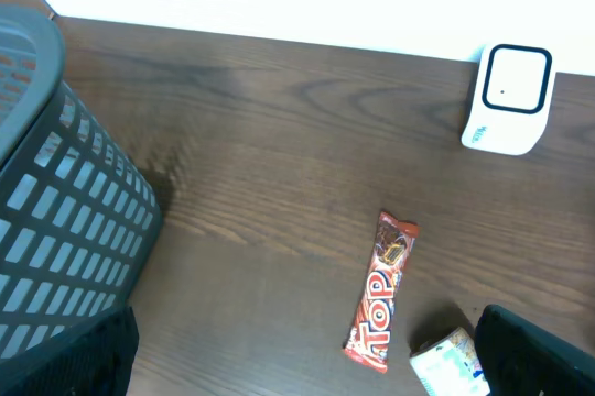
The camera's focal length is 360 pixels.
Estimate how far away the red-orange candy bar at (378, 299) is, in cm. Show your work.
Real size: about 17.6 cm
Edge pixels: (363, 365), (397, 220)
Size in the image = sqrt((397 - 363)^2 + (365 - 220)^2) = 149 px
Distance = focal length * real size / size in the image = 360 * 17.6 / 149 = 42.5 cm
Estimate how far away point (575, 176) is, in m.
0.463
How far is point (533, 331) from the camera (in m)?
0.077
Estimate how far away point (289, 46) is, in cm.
59.6
